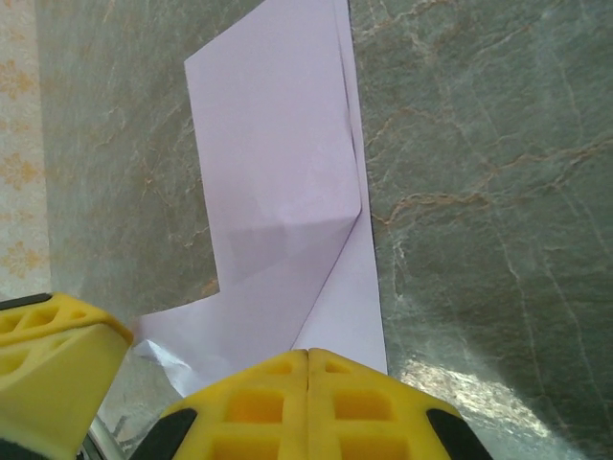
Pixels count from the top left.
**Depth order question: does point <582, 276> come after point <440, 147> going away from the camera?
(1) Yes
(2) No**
(2) No

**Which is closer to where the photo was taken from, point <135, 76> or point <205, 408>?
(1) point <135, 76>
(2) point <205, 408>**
(2) point <205, 408>

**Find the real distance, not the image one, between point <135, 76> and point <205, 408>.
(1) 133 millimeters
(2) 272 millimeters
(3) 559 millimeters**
(2) 272 millimeters

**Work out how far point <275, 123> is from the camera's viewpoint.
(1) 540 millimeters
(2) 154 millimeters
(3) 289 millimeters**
(2) 154 millimeters

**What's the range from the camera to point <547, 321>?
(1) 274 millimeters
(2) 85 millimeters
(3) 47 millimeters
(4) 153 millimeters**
(2) 85 millimeters

